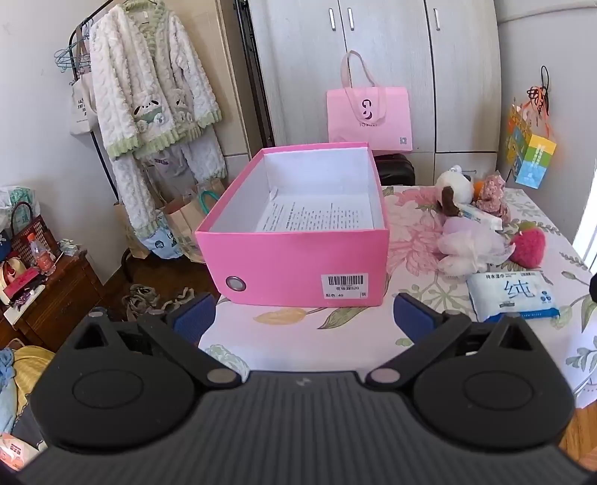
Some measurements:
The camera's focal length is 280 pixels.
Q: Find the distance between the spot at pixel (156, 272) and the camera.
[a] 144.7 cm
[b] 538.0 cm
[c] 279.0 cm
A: a
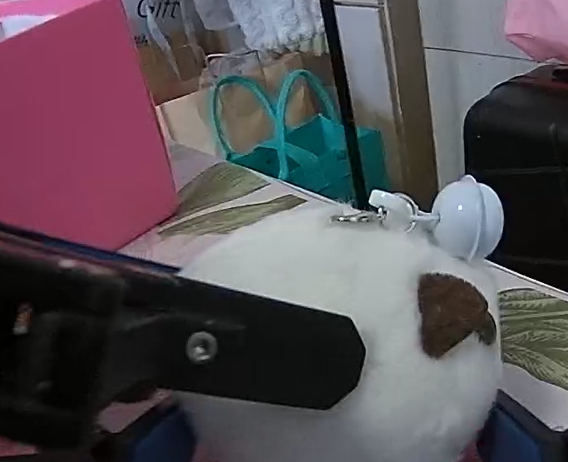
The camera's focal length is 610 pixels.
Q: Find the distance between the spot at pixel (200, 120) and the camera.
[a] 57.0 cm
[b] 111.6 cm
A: b
